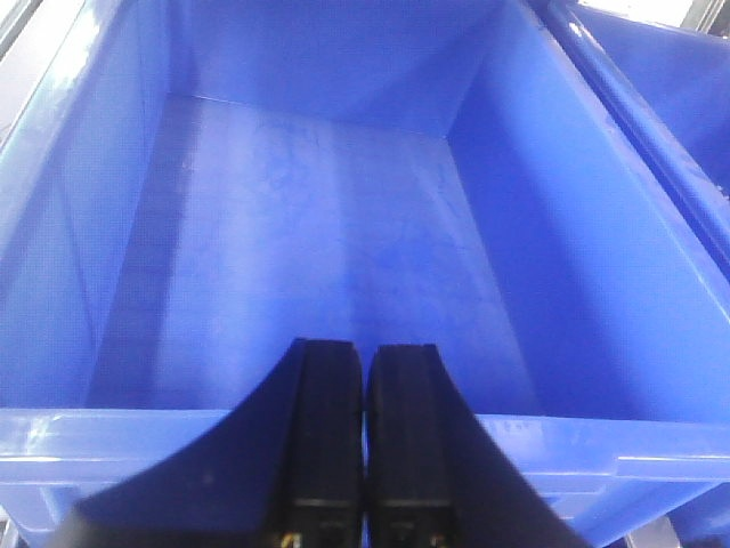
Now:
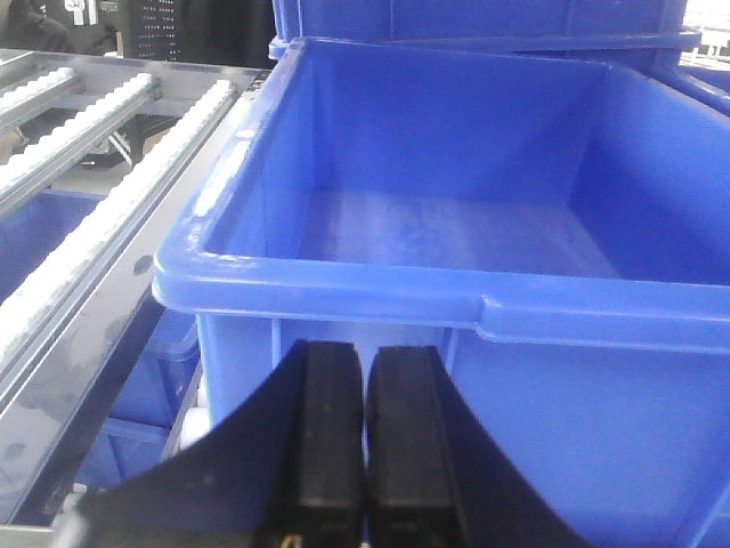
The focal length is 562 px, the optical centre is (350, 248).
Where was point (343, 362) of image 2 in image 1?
on the gripper
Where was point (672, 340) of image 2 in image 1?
hidden
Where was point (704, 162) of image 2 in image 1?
[574, 154]
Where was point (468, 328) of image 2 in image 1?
hidden
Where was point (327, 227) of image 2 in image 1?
[181, 156]
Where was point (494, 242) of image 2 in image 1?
[365, 185]
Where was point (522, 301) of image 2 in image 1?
hidden
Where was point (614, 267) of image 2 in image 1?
[477, 222]
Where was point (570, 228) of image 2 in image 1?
[445, 169]
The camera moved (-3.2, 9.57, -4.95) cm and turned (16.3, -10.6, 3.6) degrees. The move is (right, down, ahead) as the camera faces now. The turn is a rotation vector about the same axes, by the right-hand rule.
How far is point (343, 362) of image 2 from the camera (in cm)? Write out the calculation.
In image 1: it moves with the camera, so can't triangulate
Depth by eye ≈ 10.9 cm
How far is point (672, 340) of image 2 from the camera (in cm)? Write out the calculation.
In image 1: hidden, so can't triangulate
Depth by eye ≈ 19.9 cm
